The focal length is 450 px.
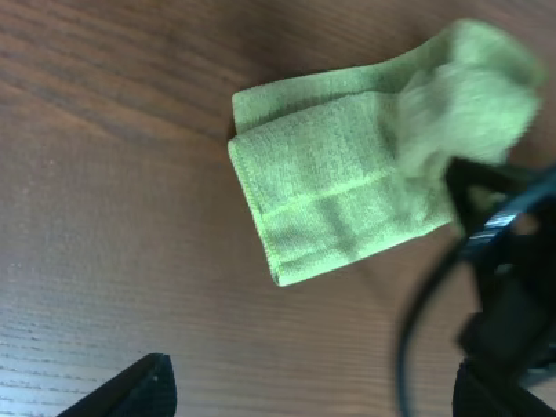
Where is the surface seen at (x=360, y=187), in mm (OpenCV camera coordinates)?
(58, -15, 308)

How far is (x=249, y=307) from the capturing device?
0.288 metres

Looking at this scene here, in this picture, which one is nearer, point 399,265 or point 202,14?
point 202,14

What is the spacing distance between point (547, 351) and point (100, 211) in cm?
23.2

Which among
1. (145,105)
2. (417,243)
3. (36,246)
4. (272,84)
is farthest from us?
(417,243)

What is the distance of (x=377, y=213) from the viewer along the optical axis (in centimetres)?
31.1

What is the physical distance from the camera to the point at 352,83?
12.69 inches

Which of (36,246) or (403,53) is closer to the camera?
(36,246)

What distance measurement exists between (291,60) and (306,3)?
4.4 cm

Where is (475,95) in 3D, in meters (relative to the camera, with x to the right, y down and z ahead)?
(0.094, -0.054, 0.208)

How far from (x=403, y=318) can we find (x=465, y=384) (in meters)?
0.248

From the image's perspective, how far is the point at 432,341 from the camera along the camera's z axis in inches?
13.02

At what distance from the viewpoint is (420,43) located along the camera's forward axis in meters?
0.348

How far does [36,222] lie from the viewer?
25.4 centimetres

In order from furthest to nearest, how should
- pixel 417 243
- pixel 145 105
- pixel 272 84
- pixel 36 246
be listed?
pixel 417 243
pixel 272 84
pixel 145 105
pixel 36 246

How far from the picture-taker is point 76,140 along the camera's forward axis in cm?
26.4

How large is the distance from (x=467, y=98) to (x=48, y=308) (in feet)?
0.801

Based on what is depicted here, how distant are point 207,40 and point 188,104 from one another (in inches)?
1.75

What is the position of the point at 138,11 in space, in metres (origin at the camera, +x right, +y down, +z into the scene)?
(-0.084, -0.119, 0.280)

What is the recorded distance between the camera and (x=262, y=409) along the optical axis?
0.285 m

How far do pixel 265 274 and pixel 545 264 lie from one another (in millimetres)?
182

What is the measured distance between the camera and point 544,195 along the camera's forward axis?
154 millimetres

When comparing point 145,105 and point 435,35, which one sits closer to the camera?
point 145,105
